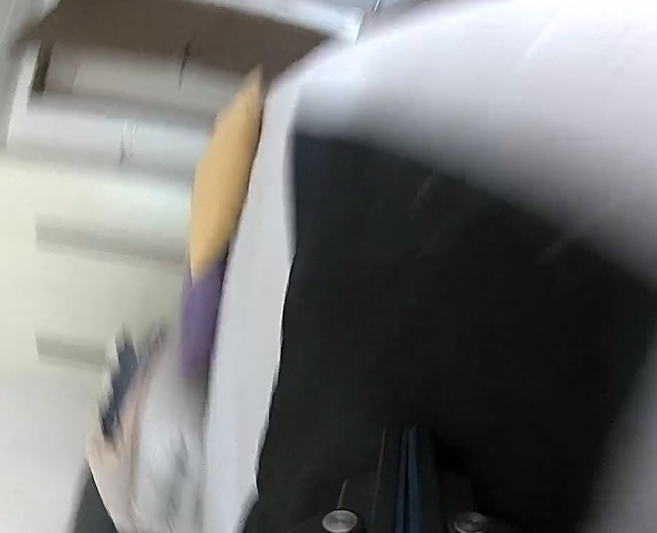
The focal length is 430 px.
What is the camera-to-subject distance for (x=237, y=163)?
3.266ft

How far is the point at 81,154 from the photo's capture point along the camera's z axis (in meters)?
2.56

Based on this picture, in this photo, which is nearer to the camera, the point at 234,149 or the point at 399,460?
the point at 399,460

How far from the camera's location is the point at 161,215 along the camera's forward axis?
2.70 meters

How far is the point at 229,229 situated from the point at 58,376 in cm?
243.6

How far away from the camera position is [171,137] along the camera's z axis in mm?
2713

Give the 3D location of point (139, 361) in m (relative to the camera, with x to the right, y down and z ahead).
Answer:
(-0.659, 0.300, 1.370)

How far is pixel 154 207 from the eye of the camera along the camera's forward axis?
2.68 meters

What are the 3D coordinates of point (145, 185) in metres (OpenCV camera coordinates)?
(-1.202, -0.549, 2.626)

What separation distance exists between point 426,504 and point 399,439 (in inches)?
1.16

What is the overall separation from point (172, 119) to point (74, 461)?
2219 mm

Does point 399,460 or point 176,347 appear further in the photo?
point 176,347

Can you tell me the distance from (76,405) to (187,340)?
2.00 metres

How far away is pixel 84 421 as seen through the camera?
2.45 meters

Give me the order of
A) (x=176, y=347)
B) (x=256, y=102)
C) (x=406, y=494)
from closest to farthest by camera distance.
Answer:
(x=406, y=494), (x=256, y=102), (x=176, y=347)

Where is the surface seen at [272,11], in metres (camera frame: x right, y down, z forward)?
(-0.401, -1.545, 2.300)

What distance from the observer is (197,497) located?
1167mm

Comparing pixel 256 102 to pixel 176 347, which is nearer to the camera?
pixel 256 102

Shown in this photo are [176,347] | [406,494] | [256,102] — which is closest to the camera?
[406,494]

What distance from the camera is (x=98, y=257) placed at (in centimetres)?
261.2

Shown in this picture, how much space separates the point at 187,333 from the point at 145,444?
356 millimetres

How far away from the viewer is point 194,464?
1.12m

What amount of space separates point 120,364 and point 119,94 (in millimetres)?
2078
